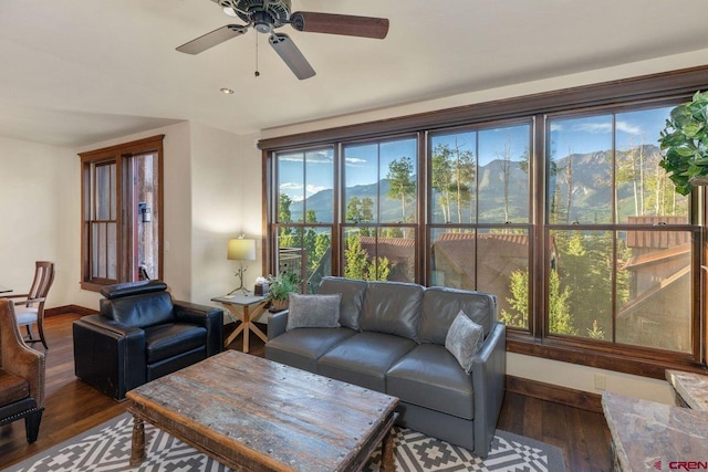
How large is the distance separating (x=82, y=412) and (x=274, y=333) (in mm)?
1563

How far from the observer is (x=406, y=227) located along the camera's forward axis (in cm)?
364

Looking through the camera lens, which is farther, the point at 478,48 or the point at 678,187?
the point at 478,48

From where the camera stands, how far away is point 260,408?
180cm

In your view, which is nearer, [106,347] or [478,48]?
[478,48]

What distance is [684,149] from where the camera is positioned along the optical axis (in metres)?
1.71

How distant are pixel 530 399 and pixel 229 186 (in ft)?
14.0

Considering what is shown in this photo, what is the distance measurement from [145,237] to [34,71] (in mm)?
2644

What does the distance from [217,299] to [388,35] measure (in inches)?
129

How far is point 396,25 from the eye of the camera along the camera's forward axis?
2.09 m

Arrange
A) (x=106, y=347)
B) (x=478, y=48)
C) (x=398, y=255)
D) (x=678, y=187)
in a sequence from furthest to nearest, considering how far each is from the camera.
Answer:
(x=398, y=255), (x=106, y=347), (x=478, y=48), (x=678, y=187)

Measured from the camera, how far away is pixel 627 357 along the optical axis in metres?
2.60

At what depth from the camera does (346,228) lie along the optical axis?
4.06m

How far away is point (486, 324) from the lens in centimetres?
268

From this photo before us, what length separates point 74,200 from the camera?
5582mm

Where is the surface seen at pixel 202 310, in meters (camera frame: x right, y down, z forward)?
(-1.60, 0.78, 3.49)

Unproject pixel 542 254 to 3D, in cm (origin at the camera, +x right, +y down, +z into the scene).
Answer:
(169, 17, 296)

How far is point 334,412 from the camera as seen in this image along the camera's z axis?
1.76 meters

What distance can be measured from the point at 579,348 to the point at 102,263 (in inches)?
257

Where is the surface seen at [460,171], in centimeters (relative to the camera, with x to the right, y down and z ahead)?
(109, -65, 337)

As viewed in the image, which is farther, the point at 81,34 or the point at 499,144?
the point at 499,144

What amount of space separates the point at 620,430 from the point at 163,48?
11.4 feet

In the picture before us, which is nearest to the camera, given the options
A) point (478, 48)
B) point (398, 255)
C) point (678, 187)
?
point (678, 187)
